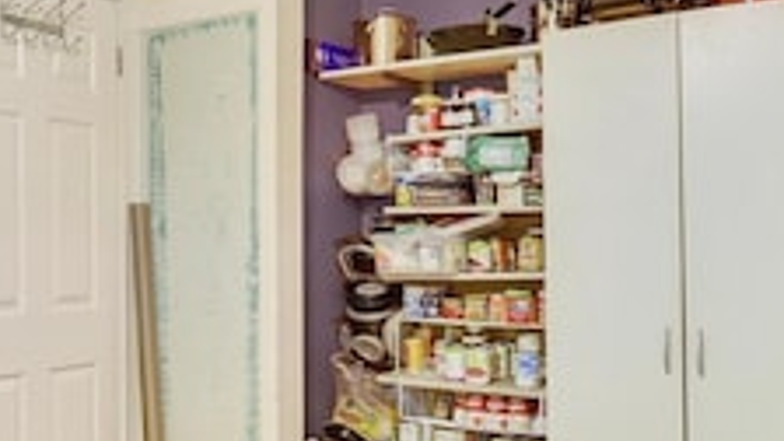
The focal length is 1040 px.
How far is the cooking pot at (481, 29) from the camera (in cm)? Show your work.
Endpoints: (429, 54), (521, 19)
True size ≈ 34.2 cm
Size in the image = sqrt((521 - 429)^2 + (54 - 19)^2) = 98 px
Depth = focal length * true size / size in the image = 1040 * 34.2 / 98 = 362.9 cm
